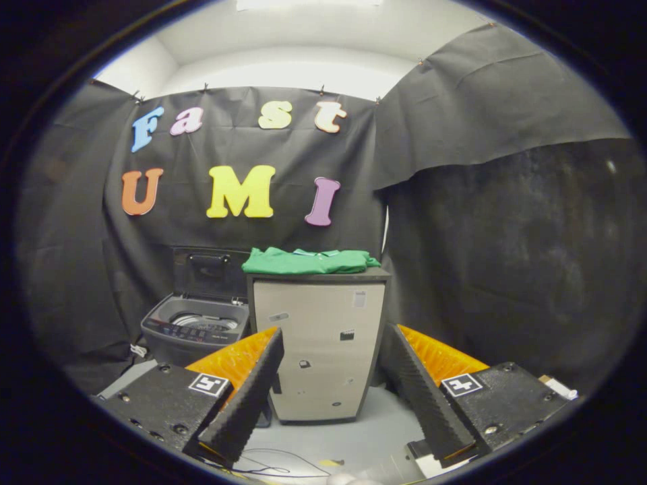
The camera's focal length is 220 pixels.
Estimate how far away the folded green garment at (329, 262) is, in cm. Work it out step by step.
Actual size ≈ 38.3 cm
Edges: (247, 259), (379, 265)
Apparent size = √((379 - 247)² + (265 - 259)²) = 132 px
Depth = focal length · actual size / apparent size = 220 · 38.3 / 132 = 63.8 cm
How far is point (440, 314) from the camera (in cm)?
77.1
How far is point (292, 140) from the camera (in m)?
1.06
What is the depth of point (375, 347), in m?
0.58
